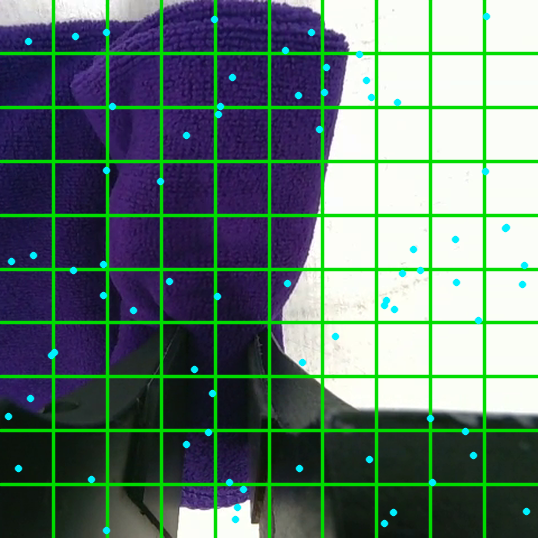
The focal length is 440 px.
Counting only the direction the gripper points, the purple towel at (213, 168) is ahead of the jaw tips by 1.1 centimetres.
